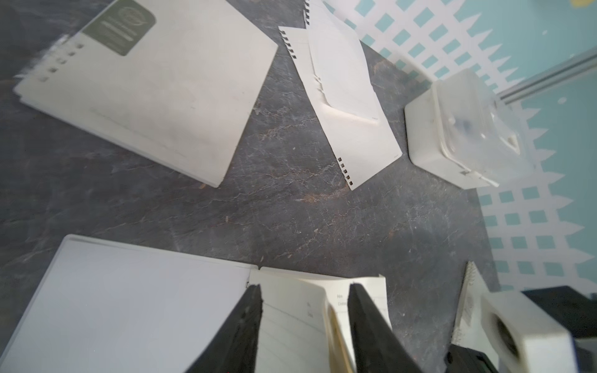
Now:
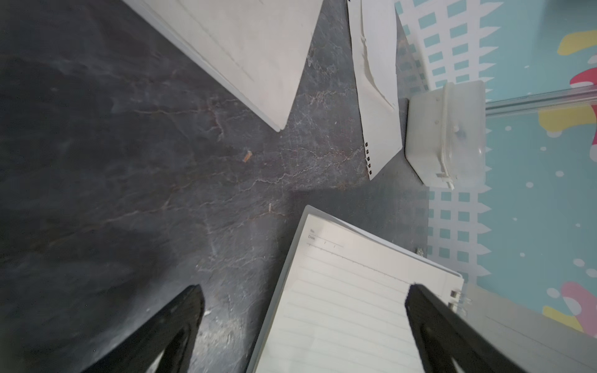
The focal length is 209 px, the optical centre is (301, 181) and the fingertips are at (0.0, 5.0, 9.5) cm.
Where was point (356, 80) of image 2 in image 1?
[315, 110]
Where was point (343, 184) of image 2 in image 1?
[313, 196]
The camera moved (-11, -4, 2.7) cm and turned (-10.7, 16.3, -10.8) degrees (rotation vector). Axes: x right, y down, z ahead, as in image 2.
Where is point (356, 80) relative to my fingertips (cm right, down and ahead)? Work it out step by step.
Same point in image 1: (315, 110)
Lens distortion: small
Without the rotation = (315, 110) rotated by (10.7, -16.3, 10.8) degrees = (272, 60)
Disparity in x = 272 - 356 = -84 px
Pixels from centre = 272 - 301 = -29 px
Depth = (focal length * move right - pixels from centre * move ahead) / disparity = (209 * (-11) - (-29) * 2.7) / (-84) = (-2299 - (-78.3)) / (-84) = -2220.7 / (-84) = 26.4 cm
Right of the camera ≈ 7.0 cm
Down from the camera ≈ -12.0 cm
From the fingertips = (right, down, depth) - fingertips = (7.0, -12.0, 26.4) - (0.0, 5.0, 9.5) = (7.0, -17.0, 16.9) cm
Is that point where the fingertips would close? no
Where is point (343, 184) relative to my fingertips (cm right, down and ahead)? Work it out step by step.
Same point in image 1: (313, 196)
Lens distortion: small
Without the rotation = (313, 196) rotated by (10.7, -16.3, 10.8) degrees = (253, 153)
Disparity in x = 253 - 343 = -90 px
Pixels from centre = 253 - 301 = -48 px
Depth = (focal length * move right - pixels from centre * move ahead) / disparity = (209 * (-11) - (-48) * 2.7) / (-90) = (-2299 - (-129.6)) / (-90) = -2169.4 / (-90) = 24.1 cm
Right of the camera = (x - centre x) * depth / focal length = (343 - 301) * 24.1 / 209 = 4.8 cm
Down from the camera = (y - centre y) * depth / focal length = (184 - 181) * 24.1 / 209 = 0.3 cm
From the fingertips = (right, down, depth) - fingertips = (4.8, 0.3, 24.1) - (0.0, 5.0, 9.5) = (4.8, -4.7, 14.6) cm
Is that point where the fingertips would close? no
